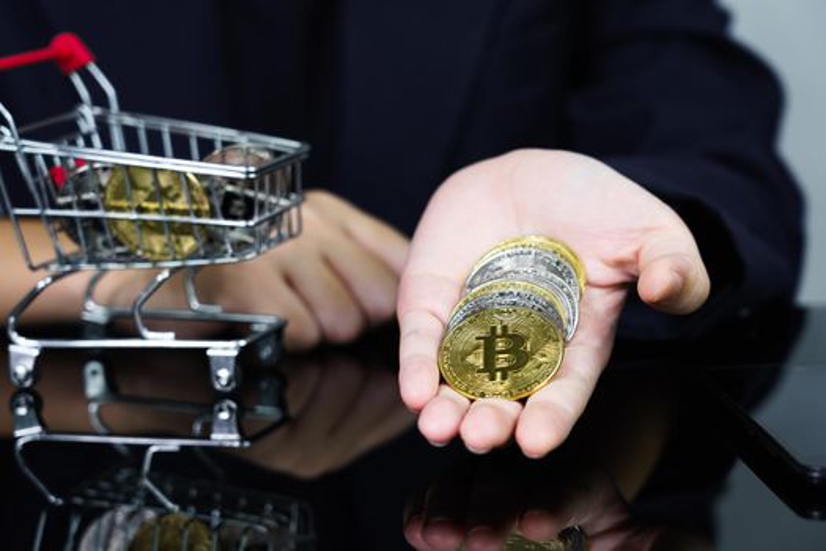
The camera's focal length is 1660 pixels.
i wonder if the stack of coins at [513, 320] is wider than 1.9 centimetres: yes
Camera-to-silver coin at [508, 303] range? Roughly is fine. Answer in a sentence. It's roughly 56 centimetres from the lens.
